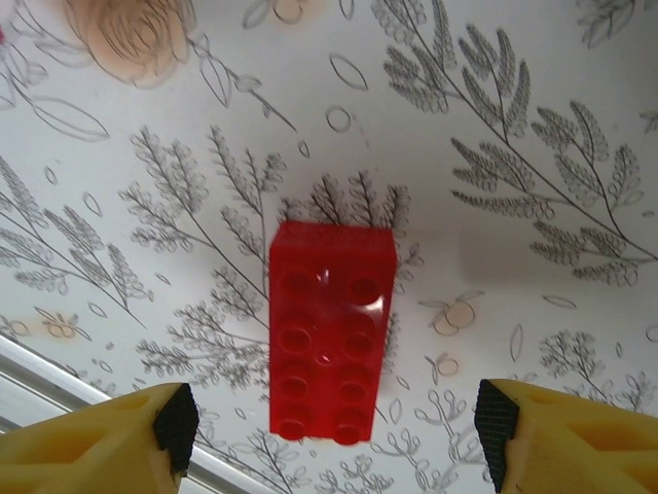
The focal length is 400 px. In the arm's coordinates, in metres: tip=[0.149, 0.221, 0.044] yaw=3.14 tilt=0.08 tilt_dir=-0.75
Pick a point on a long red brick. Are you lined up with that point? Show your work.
Long red brick: pixel (331, 329)
Spot straight below the gripper: (339, 353)
Offset right in the picture ≈ -0.002 m
Offset up in the picture ≈ 0.008 m
Picture right, in the arm's axes = (cos(yaw), sin(yaw)) = (cos(3.14), sin(3.14)) = (-1.000, 0.002)
Picture up, in the arm's axes = (-sin(yaw), cos(yaw)) = (-0.002, -1.000)
Move = offset right × picture right + offset up × picture up = -0.002 × (-1.000, 0.002) + 0.008 × (-0.002, -1.000) = (0.002, -0.008) m
Target = tip + move = (0.149, 0.221) + (0.002, -0.008) = (0.151, 0.213) m
Distance to move = √(0.002² + (-0.008)²) = 0.008 m
Lined up (within 0.02 m)? 0.008 < 0.02, so yes
